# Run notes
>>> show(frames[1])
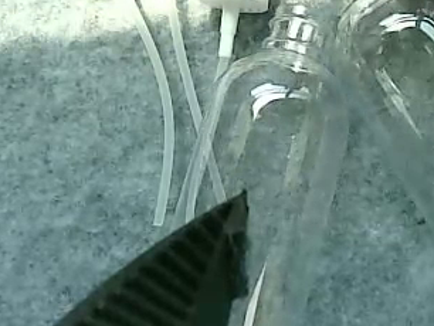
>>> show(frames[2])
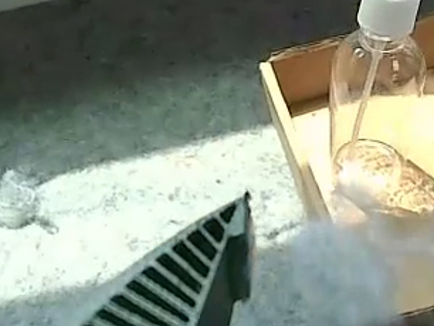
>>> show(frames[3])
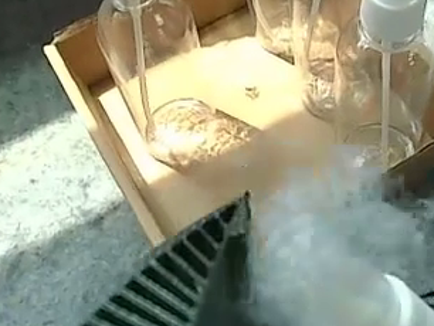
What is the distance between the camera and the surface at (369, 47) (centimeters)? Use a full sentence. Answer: From the lens, the surface at (369, 47) is about 23.2 centimeters away.
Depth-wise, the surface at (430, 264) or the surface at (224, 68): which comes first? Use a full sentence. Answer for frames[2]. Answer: Of the two, the surface at (430, 264) and the surface at (224, 68), the one nearest the camera is the surface at (430, 264).
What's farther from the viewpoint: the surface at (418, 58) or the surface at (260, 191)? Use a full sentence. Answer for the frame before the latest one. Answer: Checking the surface at (418, 58) against the surface at (260, 191), the farther from the camera turns out to be the surface at (260, 191).
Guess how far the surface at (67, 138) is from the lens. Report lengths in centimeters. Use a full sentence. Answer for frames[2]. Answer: From the look of it, the surface at (67, 138) is 37.8 centimeters from the camera.
